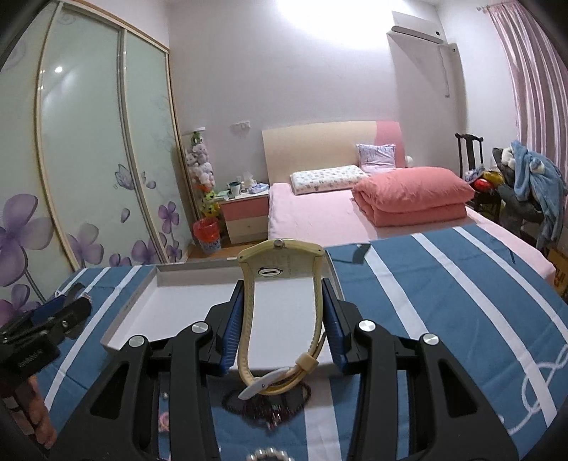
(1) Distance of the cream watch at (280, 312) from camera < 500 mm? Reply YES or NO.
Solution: YES
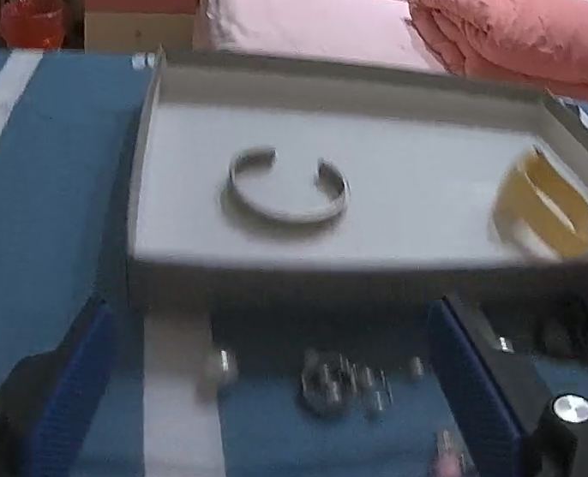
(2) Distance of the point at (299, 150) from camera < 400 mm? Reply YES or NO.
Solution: YES
